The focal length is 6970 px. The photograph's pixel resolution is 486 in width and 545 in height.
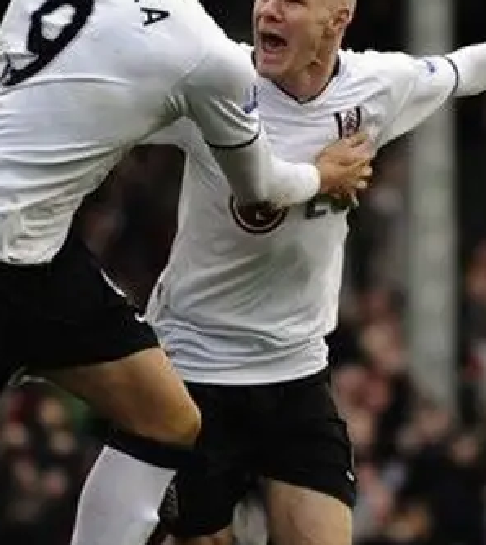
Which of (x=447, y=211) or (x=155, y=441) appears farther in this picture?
(x=447, y=211)

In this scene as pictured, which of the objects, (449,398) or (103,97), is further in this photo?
(449,398)

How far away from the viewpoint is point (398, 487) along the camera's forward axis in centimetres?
4229

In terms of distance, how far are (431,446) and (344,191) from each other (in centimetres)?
2298

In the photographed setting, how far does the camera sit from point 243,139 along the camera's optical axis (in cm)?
1852

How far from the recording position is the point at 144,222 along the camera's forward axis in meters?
45.2

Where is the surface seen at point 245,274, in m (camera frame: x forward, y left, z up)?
(20.75, -0.01, -0.01)

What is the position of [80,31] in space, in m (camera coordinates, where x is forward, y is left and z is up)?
(18.50, 0.43, 0.64)

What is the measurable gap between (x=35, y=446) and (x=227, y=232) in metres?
19.9

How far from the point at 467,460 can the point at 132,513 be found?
2327 centimetres

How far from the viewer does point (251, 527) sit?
2358cm

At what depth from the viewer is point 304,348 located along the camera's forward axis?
2097 cm

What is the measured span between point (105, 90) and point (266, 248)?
7.50ft

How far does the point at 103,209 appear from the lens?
152 feet

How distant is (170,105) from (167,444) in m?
1.05

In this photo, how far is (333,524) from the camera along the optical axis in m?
20.6

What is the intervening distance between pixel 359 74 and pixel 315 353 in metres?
0.85

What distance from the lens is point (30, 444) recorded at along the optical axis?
40421mm

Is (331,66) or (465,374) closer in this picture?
(331,66)

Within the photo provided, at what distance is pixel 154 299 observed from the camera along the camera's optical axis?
21264 mm

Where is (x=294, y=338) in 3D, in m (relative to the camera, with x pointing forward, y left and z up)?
(20.88, -0.15, -0.20)
